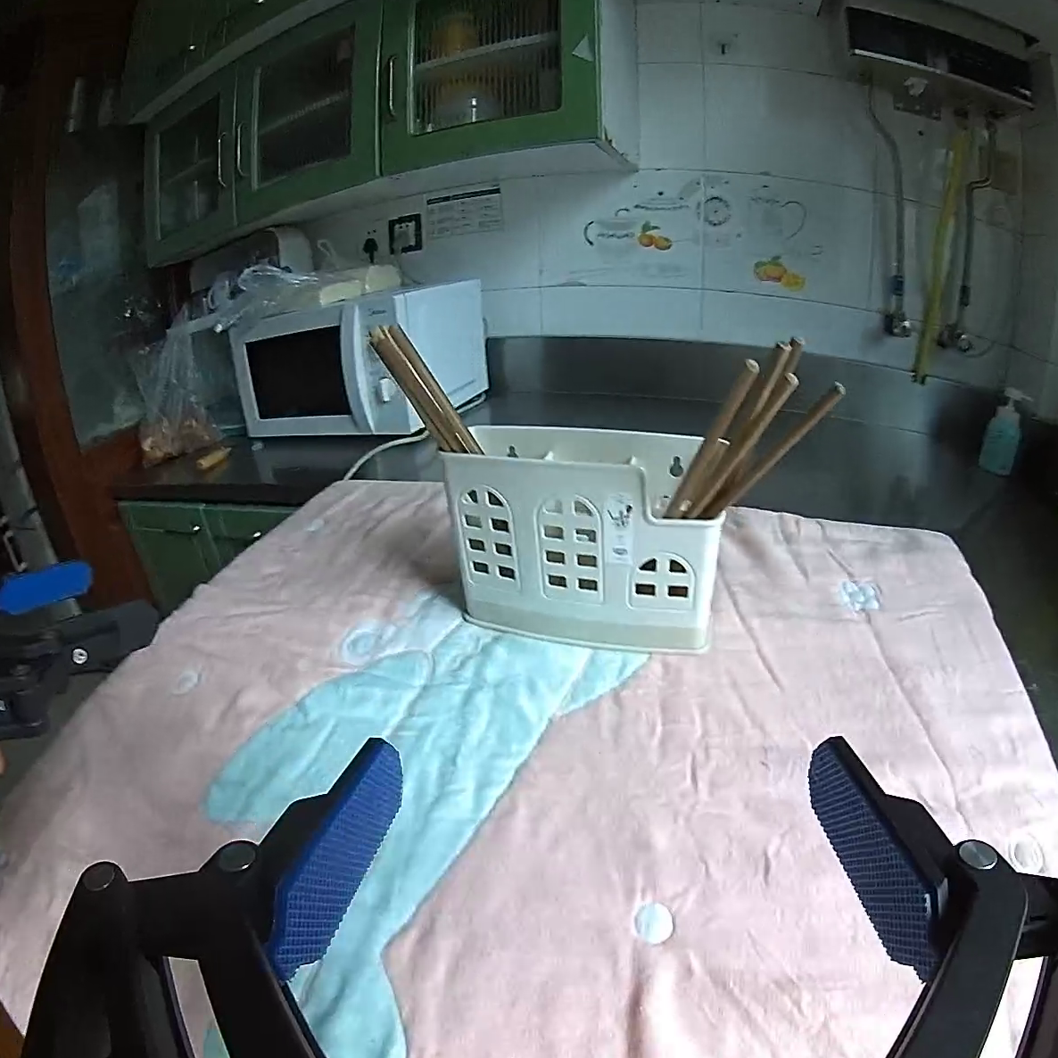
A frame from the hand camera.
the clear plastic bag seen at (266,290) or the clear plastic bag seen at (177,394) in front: the clear plastic bag seen at (266,290)
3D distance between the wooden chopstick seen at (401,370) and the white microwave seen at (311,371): 70.4 cm
